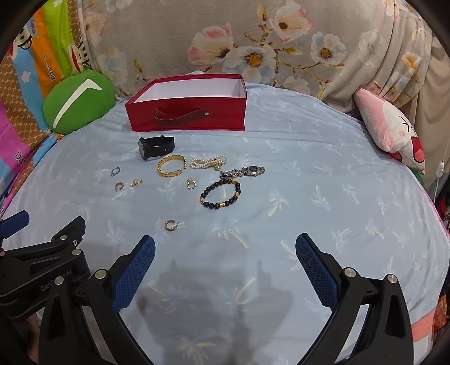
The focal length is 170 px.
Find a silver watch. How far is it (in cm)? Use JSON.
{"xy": [243, 171], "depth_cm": 31.6}
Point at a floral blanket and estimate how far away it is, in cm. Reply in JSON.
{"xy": [252, 41], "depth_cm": 47.3}
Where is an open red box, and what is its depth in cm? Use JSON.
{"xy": [187, 113], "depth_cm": 40.1}
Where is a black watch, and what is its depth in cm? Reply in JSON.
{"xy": [156, 146], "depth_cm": 32.4}
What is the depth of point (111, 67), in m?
0.505
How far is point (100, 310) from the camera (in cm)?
4.0
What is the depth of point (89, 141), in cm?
41.5
